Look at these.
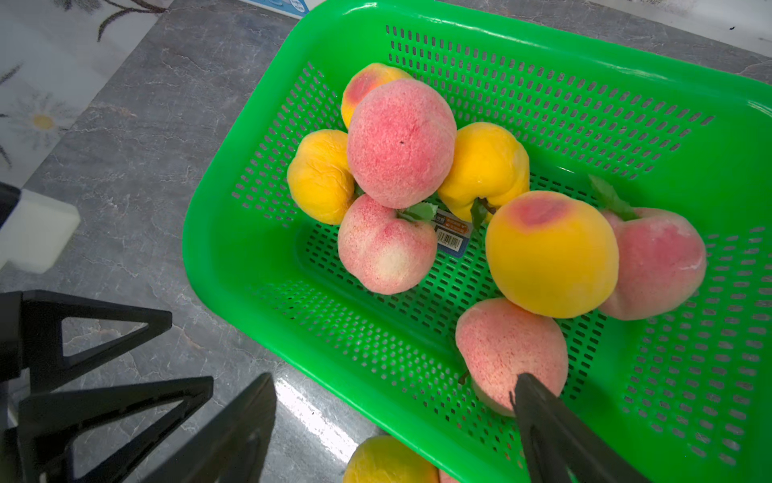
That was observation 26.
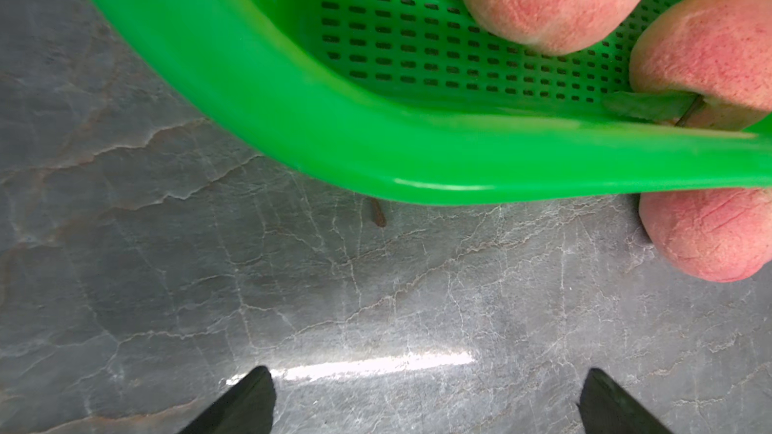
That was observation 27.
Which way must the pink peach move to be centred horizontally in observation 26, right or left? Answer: left
